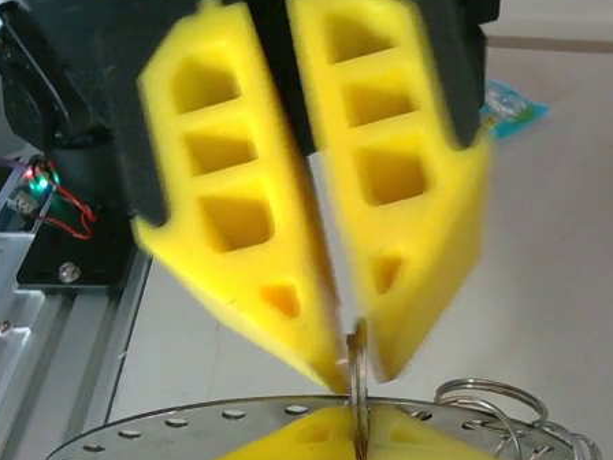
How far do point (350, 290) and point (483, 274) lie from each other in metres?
0.100

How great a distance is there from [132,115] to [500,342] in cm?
30.9

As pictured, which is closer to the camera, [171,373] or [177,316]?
[171,373]

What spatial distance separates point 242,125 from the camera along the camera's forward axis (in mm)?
90

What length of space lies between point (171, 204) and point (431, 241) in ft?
0.136

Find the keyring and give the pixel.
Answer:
[357, 374]

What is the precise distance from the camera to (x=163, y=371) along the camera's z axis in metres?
0.332

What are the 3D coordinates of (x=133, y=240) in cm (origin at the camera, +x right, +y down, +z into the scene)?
(-12.3, 0.8, 39.5)

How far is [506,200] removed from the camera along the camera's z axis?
1.433 ft

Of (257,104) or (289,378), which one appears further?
(289,378)

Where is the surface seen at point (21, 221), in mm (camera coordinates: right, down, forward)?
(-211, -6, 417)

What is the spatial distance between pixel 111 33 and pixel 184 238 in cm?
4.2

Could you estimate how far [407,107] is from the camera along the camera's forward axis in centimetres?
9.1

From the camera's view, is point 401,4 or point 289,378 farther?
point 289,378

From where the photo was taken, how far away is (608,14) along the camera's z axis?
0.631 meters

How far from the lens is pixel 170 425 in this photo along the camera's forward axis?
0.376 ft

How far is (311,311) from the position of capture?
0.082m

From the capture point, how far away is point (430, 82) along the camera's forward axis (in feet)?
0.280
